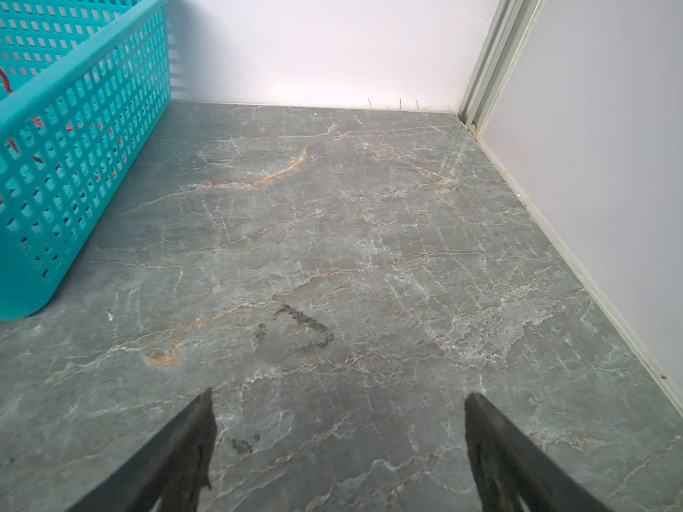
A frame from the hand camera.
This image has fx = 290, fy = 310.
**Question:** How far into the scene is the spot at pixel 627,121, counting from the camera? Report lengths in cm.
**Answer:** About 25.0 cm.

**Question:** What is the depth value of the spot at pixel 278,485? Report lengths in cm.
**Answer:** The depth is 14.0 cm.

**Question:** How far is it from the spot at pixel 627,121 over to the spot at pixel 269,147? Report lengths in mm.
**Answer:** I'd say 334 mm.

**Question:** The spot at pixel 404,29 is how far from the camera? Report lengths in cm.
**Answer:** Maybe 36.4 cm.

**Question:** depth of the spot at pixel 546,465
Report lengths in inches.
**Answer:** Around 2.6 in.

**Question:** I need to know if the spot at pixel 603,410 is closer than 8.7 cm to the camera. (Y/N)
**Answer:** N

